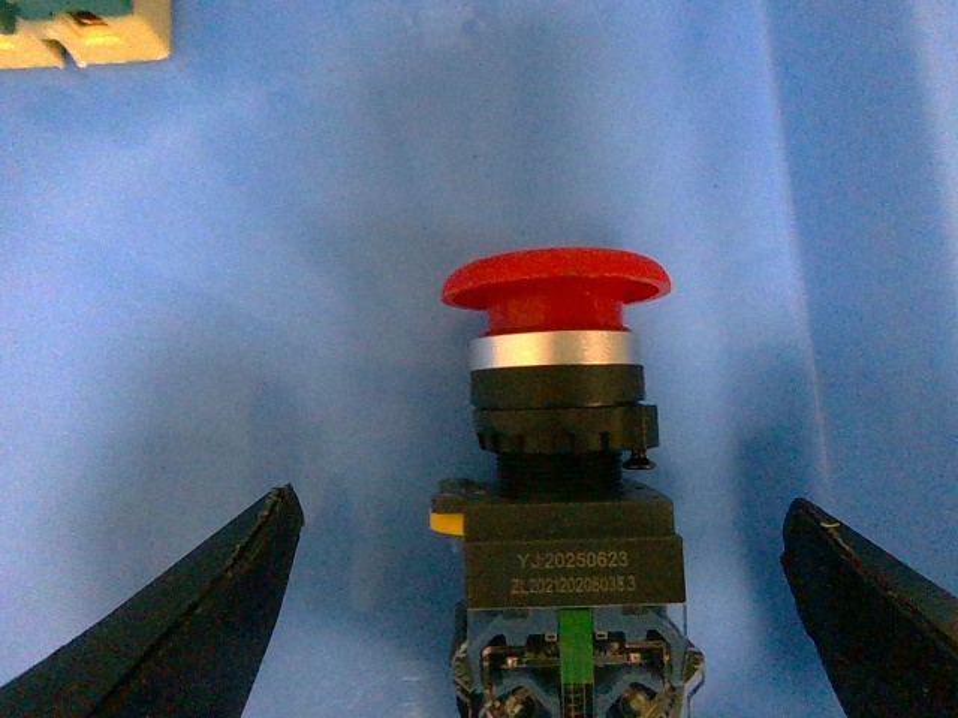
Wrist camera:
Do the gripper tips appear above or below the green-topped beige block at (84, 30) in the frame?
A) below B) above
A) below

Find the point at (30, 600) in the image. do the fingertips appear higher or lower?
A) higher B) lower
A) higher

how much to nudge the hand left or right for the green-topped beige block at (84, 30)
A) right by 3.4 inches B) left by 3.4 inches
B) left by 3.4 inches

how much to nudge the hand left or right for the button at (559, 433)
right by 0.1 inches

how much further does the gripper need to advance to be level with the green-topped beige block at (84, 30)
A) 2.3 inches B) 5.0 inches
A) 2.3 inches

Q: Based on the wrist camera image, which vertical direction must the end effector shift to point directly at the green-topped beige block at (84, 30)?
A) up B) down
A) up

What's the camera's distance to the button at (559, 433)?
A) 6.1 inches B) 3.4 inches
B) 3.4 inches

